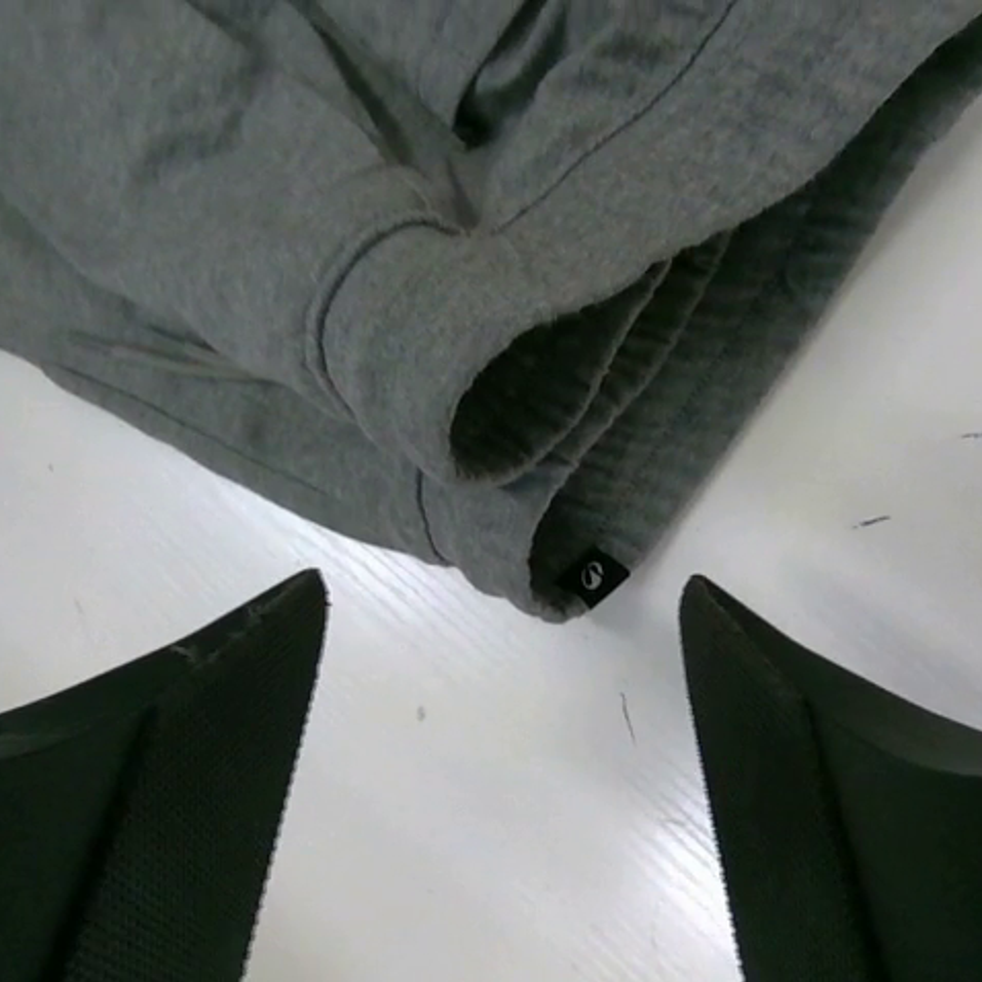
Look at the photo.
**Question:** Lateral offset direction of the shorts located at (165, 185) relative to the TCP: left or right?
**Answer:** Left

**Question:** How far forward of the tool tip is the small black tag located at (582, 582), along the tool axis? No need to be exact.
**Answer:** 5 cm

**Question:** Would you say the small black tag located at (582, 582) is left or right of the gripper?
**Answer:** Right

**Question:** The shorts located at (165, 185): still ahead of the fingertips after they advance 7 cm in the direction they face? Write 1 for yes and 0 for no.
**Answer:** 1

